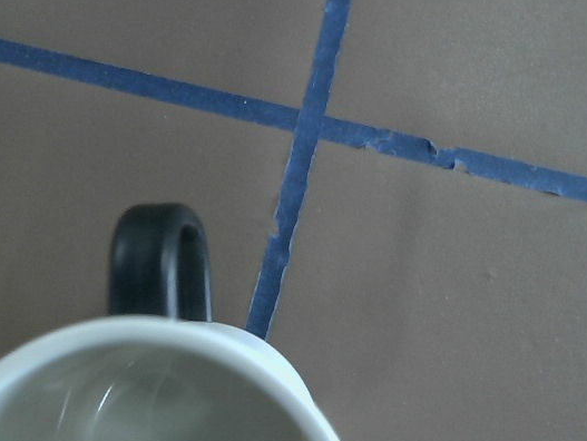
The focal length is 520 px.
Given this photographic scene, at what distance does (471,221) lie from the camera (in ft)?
0.691

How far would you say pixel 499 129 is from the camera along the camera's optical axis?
211 mm

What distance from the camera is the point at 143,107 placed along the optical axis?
214mm

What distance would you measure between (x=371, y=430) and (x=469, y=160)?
0.369ft

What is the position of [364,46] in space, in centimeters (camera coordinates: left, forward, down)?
(-3.0, 21.7, -7.3)

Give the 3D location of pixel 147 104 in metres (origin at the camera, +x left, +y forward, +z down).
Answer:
(0.061, 0.214, -0.049)

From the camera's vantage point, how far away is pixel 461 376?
8.01 inches

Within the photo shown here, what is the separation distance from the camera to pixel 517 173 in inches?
8.27

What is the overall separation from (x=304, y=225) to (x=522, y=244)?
3.45 inches

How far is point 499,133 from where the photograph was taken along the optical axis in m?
0.211

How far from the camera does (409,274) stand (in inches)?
8.18

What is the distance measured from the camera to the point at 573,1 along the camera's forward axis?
0.219 metres

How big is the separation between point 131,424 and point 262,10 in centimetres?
17.1

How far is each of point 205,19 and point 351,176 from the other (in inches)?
3.62

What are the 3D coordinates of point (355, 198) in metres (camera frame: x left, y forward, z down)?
(-0.025, 0.211, -0.009)

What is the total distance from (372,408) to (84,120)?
6.45 inches

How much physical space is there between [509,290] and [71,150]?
18.6 centimetres

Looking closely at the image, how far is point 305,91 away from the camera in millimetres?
214
